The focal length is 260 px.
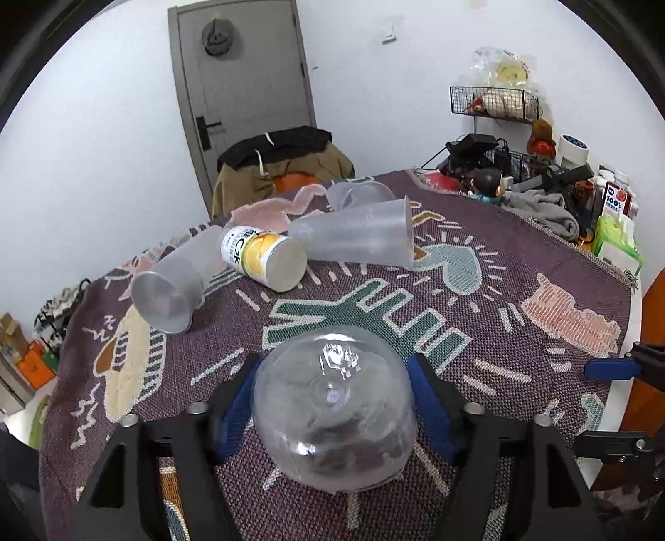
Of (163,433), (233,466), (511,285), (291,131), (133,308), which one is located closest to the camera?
(163,433)

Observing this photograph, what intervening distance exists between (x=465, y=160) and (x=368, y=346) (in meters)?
0.62

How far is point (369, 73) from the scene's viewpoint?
94.5 cm

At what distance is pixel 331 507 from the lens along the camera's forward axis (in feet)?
0.39

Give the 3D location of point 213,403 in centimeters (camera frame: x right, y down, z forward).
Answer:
(-4.3, 4.0, 7.7)

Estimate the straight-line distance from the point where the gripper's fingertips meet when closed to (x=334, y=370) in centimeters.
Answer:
4.4

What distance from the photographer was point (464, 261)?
0.986 ft

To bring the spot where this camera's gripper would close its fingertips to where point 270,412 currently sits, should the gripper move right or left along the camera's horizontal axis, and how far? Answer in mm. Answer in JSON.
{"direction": "left", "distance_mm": 22}

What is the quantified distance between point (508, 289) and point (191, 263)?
0.38 m

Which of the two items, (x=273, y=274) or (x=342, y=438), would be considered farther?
(x=273, y=274)

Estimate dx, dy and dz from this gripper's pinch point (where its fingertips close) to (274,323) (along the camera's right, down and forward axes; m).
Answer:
(-0.063, 0.001, 0.132)

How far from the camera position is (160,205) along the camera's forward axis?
1314 mm

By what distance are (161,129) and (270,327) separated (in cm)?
164.0

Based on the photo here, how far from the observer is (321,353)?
0.305 ft

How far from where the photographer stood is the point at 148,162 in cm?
113.2

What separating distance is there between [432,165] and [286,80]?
1.22 meters

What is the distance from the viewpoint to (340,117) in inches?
52.32

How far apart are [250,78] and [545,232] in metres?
1.79

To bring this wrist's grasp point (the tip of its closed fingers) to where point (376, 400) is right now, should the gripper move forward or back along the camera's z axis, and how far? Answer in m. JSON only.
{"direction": "back", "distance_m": 0.051}

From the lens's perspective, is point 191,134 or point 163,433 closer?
point 163,433

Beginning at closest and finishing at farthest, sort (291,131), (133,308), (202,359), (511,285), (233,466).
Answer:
(233,466)
(202,359)
(511,285)
(133,308)
(291,131)

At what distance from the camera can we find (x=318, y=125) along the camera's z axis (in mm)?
1571

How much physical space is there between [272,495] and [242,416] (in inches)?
4.08

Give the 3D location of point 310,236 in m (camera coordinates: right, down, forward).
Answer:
(-0.030, -0.065, 0.308)

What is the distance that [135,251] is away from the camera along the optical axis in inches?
52.65

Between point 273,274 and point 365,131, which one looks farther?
point 365,131

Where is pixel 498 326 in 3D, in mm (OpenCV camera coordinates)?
(156, 36, 207)
